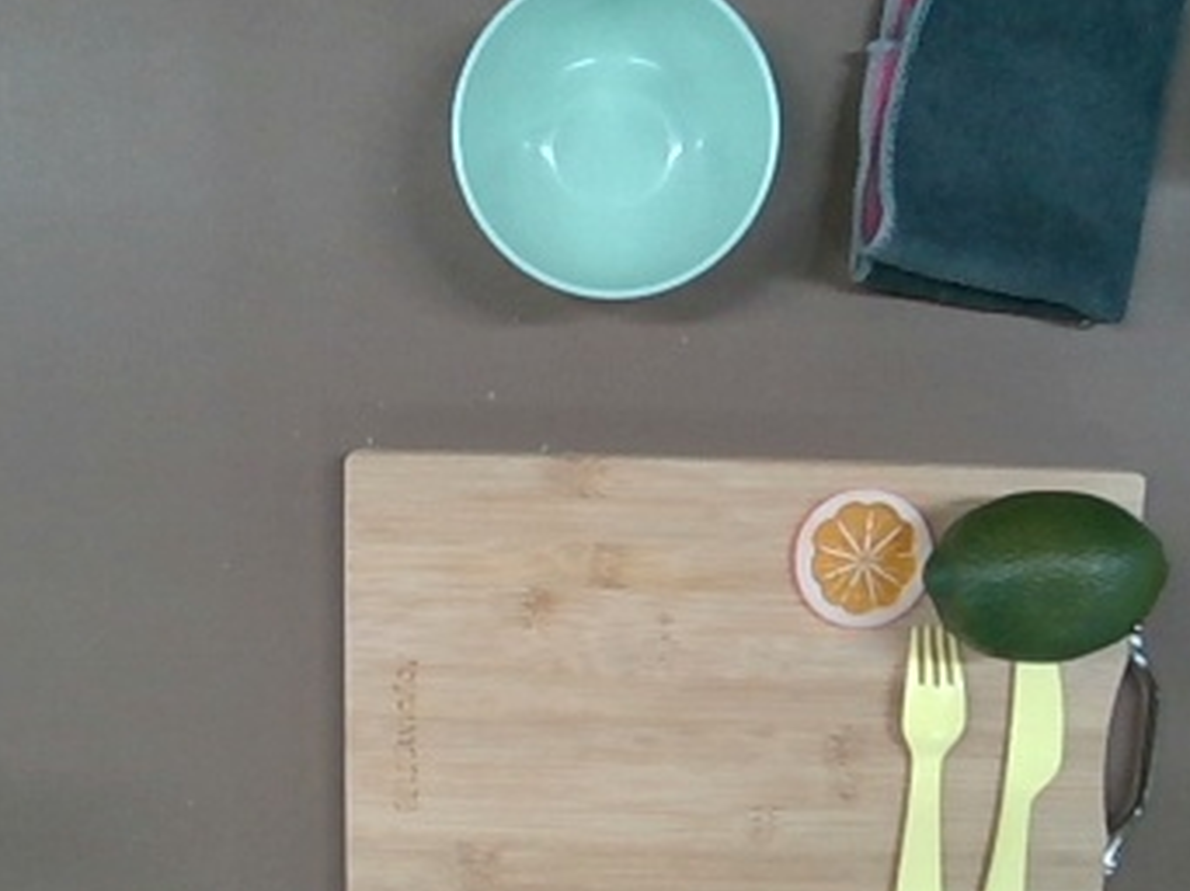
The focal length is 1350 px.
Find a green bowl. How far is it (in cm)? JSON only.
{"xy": [617, 95], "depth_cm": 52.9}
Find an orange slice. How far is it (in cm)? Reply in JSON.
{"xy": [864, 541], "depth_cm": 55.2}
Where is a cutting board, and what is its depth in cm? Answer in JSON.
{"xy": [628, 774], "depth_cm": 57.8}
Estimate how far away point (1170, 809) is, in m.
0.587
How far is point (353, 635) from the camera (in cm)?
57.0
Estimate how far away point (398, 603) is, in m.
0.567
